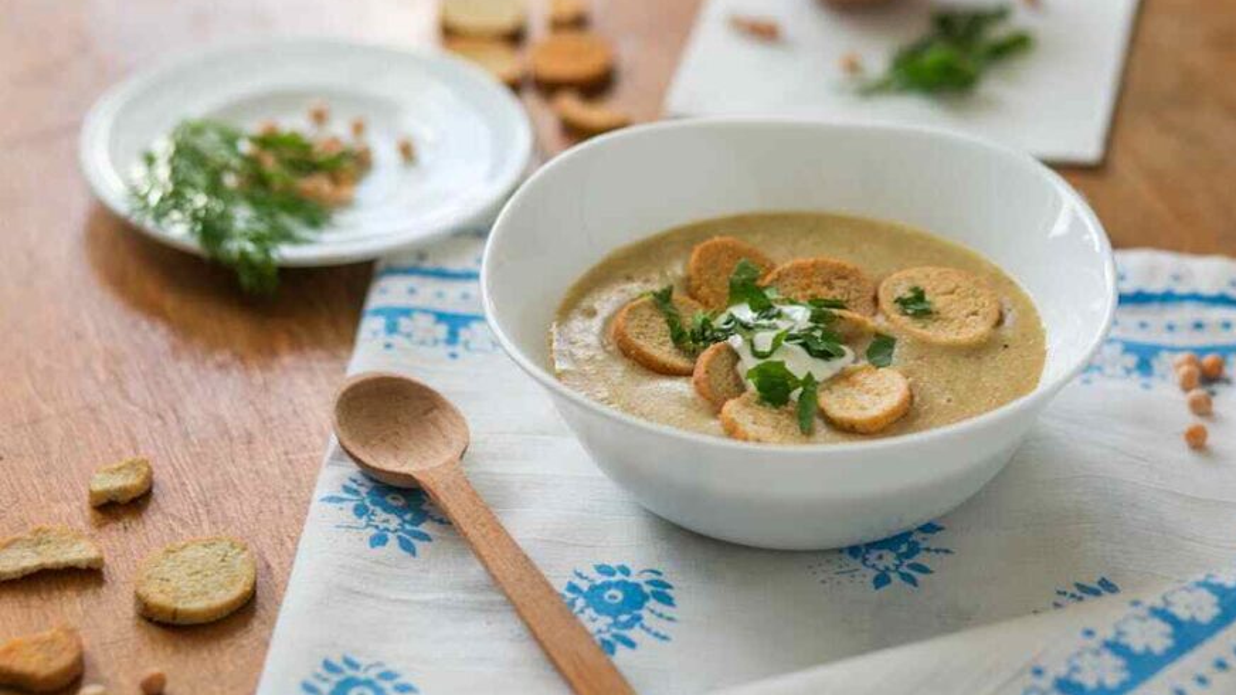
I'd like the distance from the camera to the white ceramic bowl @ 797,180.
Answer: Around 705 millimetres.
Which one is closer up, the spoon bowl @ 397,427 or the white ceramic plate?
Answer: The spoon bowl.
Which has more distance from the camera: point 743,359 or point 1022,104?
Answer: Point 1022,104.
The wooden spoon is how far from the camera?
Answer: Around 647 millimetres.
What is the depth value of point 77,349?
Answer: Around 707 millimetres.
